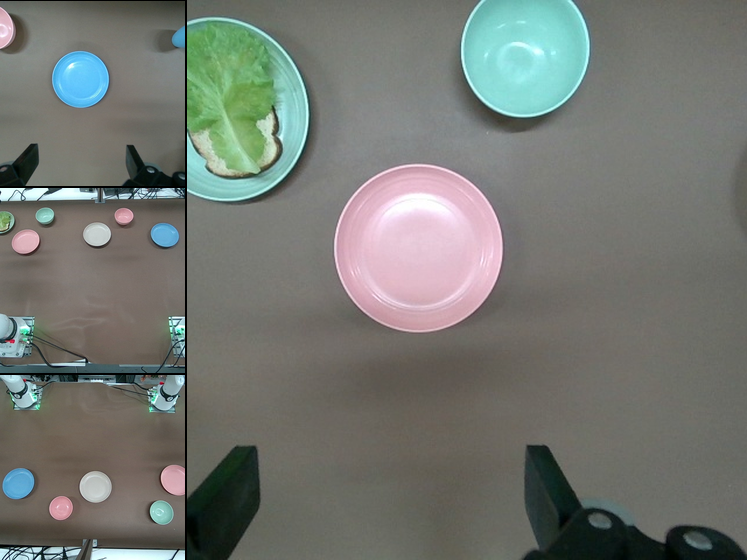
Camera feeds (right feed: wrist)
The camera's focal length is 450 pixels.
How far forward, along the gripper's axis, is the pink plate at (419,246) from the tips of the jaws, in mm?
Roughly 394 mm
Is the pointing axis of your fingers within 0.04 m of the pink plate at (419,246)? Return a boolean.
False
